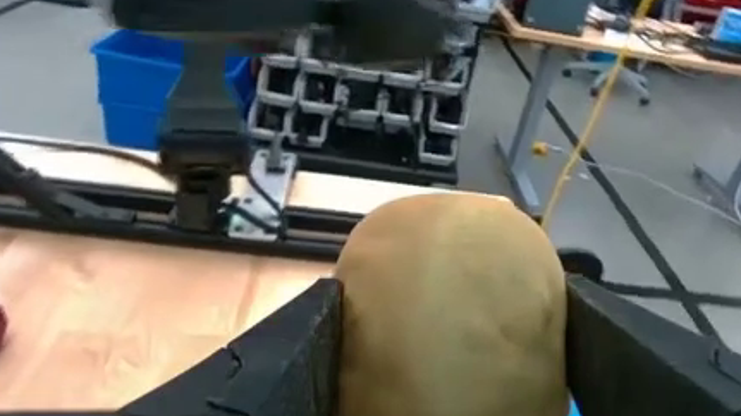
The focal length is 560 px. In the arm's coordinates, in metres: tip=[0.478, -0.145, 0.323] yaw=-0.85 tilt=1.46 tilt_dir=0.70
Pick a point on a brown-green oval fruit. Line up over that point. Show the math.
Brown-green oval fruit: pixel (451, 337)
Where the gripper would land: (448, 299)
Offset right in the image ≈ -0.003 m
Offset up in the image ≈ -0.019 m
Image right, in the arm's axes = (cos(yaw), sin(yaw)) = (cos(-0.85), sin(-0.85)) = (0.660, -0.751)
Image up, in the arm's axes = (-sin(yaw), cos(yaw)) = (0.751, 0.660)
Move = offset right × image right + offset up × image up = -0.003 × (0.660, -0.751) + (-0.019) × (0.751, 0.660) = (-0.016, -0.010) m
New position = tip + move = (0.478, -0.145) + (-0.016, -0.010) = (0.462, -0.155) m
Length of the move = √((-0.016)² + (-0.010)²) = 0.019 m
Lined up before the move (within 0.02 m)? 0.019 < 0.02, so yes
